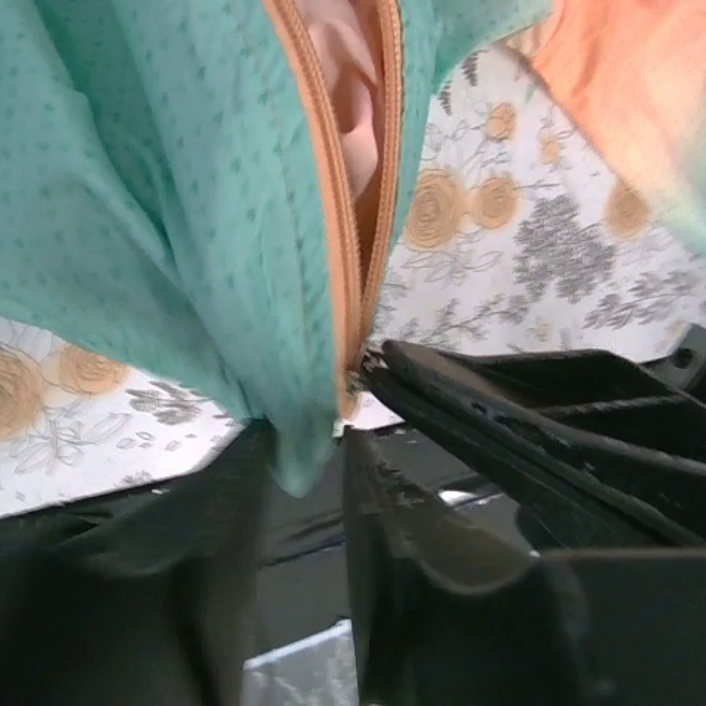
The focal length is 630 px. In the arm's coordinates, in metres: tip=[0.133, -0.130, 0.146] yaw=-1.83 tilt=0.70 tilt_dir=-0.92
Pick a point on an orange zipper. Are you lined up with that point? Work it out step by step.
Orange zipper: pixel (355, 264)
Going straight down, the gripper lands at: (304, 439)
Gap right in the picture ≈ 0.011 m
Gap up in the picture ≈ 0.041 m
Picture right, in the arm's axes = (cos(yaw), sin(yaw)) = (cos(-1.83), sin(-1.83)) = (-0.256, -0.967)
Picture up, in the arm's axes = (-sin(yaw), cos(yaw)) = (0.967, -0.256)
Move = gap right × picture right + gap up × picture up = 0.011 × (-0.256, -0.967) + 0.041 × (0.967, -0.256) = (0.037, -0.021) m
Target = tip + move = (0.133, -0.130) + (0.037, -0.021) = (0.170, -0.151) m
Distance to move = √(0.037² + (-0.021)²) = 0.043 m
Lined up (within 0.02 m)? 0.043 ≥ 0.02, so no
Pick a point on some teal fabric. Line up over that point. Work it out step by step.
Teal fabric: pixel (65, 143)
Going straight down, the gripper lands at: (304, 439)
Gap right in the picture ≈ -0.039 m
Gap up in the picture ≈ 0.065 m
Picture right, in the arm's axes = (cos(yaw), sin(yaw)) = (cos(-1.83), sin(-1.83)) = (-0.256, -0.967)
Picture up, in the arm's axes = (-sin(yaw), cos(yaw)) = (0.967, -0.256)
Move = gap right × picture right + gap up × picture up = -0.039 × (-0.256, -0.967) + 0.065 × (0.967, -0.256) = (0.073, 0.021) m
Target = tip + move = (0.133, -0.130) + (0.073, 0.021) = (0.206, -0.109) m
Distance to move = √(0.073² + 0.021²) = 0.076 m
Lined up before the move (within 0.02 m)? 0.076 ≥ 0.02, so no
